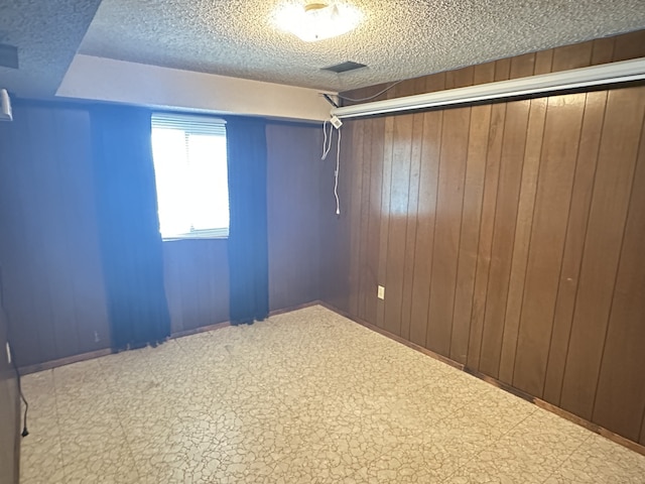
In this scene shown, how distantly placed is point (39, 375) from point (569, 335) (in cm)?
359

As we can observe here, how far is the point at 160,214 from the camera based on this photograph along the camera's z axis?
3318 millimetres

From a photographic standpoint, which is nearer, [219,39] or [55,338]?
[219,39]

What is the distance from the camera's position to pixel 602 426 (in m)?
2.26

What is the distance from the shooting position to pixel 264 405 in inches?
97.2

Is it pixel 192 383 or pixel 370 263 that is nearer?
pixel 192 383

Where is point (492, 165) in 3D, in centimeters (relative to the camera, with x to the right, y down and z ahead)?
(115, -52, 262)

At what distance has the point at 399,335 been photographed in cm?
344

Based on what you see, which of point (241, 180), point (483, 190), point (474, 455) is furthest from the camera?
point (241, 180)

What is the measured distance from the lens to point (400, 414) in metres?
2.39

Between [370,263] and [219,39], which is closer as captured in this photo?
[219,39]

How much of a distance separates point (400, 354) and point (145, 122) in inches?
108

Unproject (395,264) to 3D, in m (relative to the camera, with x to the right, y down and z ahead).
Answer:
(0.64, 0.20, 3.40)

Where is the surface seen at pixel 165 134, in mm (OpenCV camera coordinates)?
(-1315, -901, 3250)

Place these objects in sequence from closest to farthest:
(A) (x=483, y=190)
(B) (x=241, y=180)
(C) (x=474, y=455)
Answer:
1. (C) (x=474, y=455)
2. (A) (x=483, y=190)
3. (B) (x=241, y=180)

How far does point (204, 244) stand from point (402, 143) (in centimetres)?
197

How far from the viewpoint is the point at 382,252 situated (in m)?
3.50

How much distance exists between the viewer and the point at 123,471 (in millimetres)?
1933

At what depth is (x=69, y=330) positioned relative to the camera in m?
2.98

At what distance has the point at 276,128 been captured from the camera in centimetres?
376

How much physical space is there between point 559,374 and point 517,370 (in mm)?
270

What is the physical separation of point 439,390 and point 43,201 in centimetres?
311

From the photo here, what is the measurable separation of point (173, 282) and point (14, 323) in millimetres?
1129
